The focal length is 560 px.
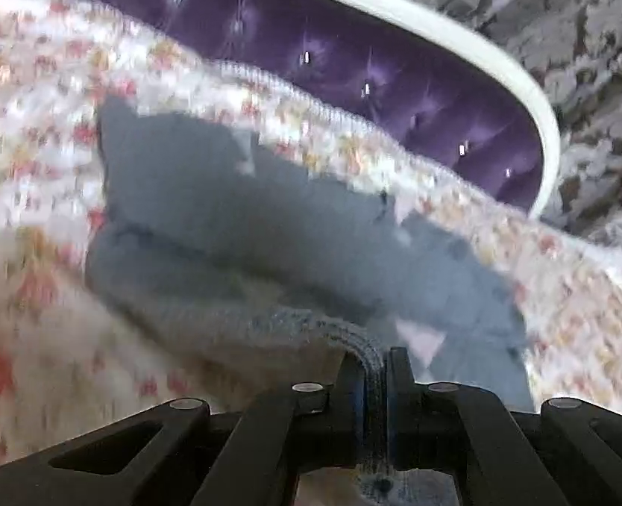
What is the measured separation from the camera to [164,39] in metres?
0.577

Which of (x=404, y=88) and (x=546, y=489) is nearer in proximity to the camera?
(x=546, y=489)

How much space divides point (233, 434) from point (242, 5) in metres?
0.660

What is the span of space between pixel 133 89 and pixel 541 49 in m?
0.595

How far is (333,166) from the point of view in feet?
1.970

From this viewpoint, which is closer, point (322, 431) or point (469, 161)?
point (322, 431)

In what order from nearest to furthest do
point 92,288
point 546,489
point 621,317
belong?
point 546,489 → point 92,288 → point 621,317

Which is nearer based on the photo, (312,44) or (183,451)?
(183,451)

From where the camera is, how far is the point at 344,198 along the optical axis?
1.792 ft

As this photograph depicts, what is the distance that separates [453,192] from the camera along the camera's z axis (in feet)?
2.388

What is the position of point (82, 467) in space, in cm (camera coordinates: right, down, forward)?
(-3.6, 3.3, 7.7)

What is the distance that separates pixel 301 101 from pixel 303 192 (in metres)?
0.220

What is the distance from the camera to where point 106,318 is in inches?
11.37

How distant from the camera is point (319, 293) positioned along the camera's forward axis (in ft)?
1.347

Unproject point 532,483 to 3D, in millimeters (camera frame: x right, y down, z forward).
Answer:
(29, 32, 67)

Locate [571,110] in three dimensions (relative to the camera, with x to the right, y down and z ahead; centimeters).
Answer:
(43.5, -24.1, 84.0)

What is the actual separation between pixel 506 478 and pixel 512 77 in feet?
2.611

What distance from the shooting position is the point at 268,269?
1.306 ft

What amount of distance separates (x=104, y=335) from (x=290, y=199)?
0.798 feet

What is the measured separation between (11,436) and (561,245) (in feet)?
2.718

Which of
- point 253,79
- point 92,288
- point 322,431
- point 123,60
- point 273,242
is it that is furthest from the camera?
point 253,79

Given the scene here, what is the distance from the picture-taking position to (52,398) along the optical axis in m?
0.235

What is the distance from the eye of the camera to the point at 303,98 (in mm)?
693
